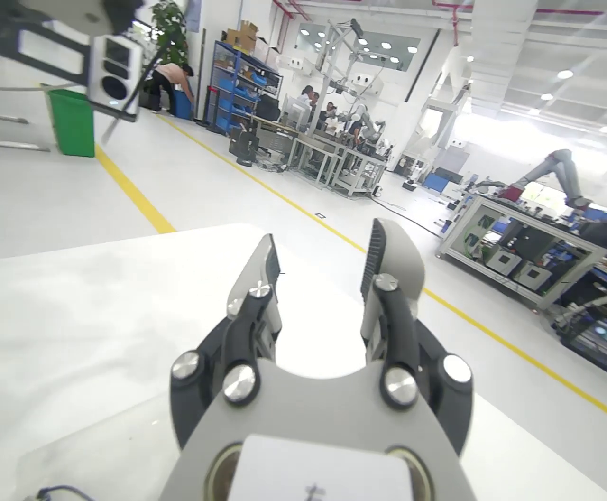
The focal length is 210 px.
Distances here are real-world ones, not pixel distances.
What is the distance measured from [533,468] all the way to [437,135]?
722.8 cm

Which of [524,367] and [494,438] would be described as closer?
[494,438]

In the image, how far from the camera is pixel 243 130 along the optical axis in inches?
144.43

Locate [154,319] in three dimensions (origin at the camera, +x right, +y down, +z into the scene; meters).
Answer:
(-0.216, 0.110, 0.272)

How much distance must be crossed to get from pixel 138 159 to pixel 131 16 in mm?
2875

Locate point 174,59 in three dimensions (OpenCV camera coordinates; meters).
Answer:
(-2.904, -3.450, 4.169)

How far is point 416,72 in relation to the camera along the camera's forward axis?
561.6 cm

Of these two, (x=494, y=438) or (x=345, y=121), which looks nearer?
(x=494, y=438)

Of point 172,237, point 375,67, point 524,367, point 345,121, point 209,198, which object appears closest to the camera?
point 172,237

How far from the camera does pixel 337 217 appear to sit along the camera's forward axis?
293.7cm

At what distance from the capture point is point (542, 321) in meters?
2.287

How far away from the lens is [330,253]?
80.48 inches

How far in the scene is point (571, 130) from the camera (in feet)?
15.752

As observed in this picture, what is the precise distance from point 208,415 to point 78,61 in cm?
28.0

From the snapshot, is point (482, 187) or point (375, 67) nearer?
point (482, 187)

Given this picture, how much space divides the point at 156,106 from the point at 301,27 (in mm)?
4367

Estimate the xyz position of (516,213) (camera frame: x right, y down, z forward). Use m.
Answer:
(2.335, -0.246, 2.534)

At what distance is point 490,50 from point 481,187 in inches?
121.97

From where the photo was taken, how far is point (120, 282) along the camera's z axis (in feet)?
0.983

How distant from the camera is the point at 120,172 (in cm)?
187.2

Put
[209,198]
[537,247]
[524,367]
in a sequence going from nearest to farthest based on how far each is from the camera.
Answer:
[524,367] → [209,198] → [537,247]

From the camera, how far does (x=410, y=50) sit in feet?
18.139

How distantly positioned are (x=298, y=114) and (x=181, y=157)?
238.3 centimetres
